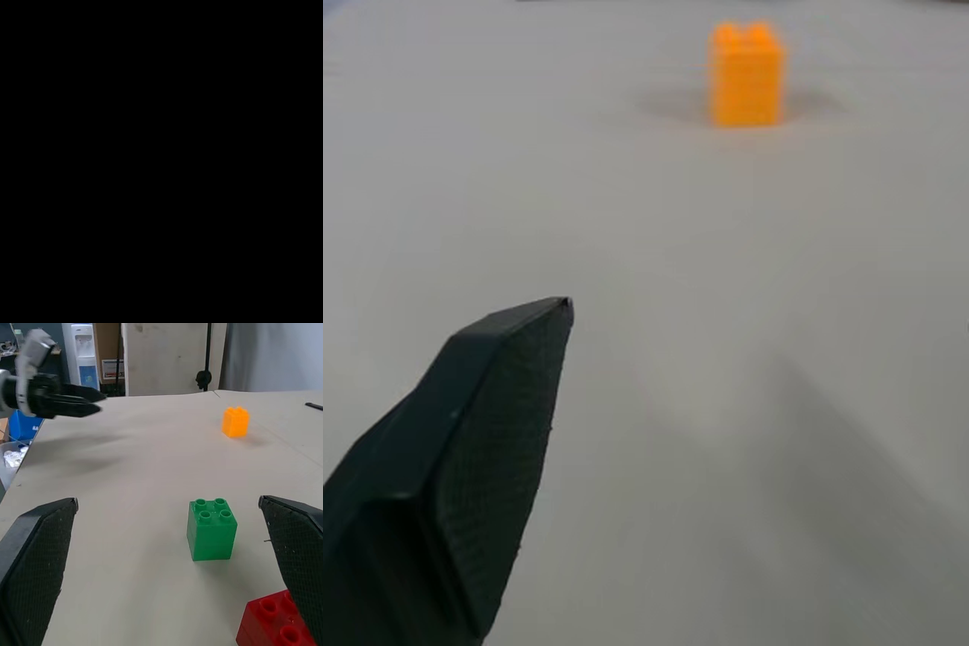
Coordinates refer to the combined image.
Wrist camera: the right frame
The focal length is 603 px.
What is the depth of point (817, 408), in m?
0.149
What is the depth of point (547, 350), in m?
0.090
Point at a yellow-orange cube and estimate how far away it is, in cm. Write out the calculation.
Pixel: (749, 70)
Edges: (709, 75), (783, 75)
Span in the image = 783 - 709 = 74 px
Actual span ≈ 3.5 cm
Depth = focal length × actual span / span in the image = 603 × 3.5 / 74 = 28.5 cm
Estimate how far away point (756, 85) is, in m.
0.287
